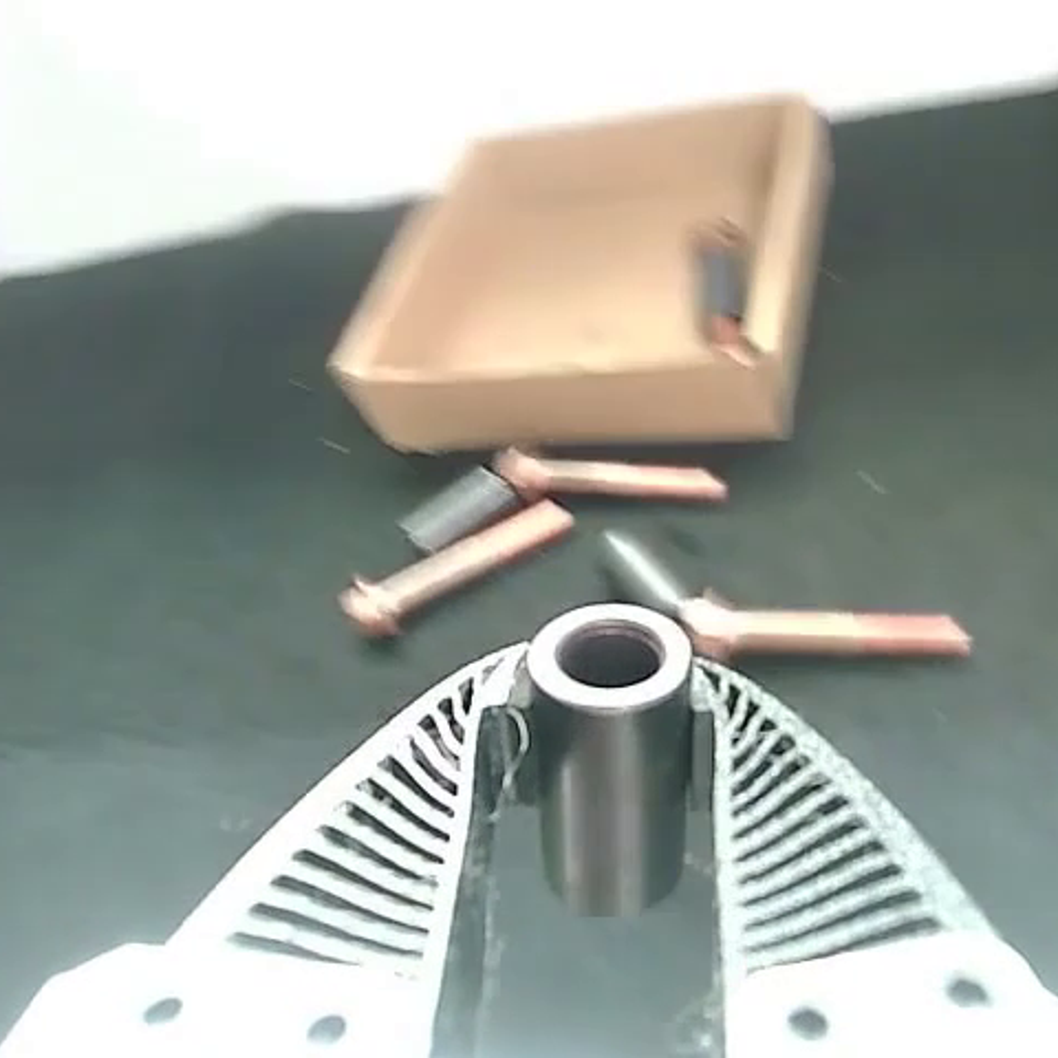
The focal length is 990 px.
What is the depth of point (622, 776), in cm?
12.2
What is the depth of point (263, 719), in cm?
32.2
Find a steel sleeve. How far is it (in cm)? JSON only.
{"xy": [609, 805], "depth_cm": 12.5}
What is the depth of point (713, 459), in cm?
33.9
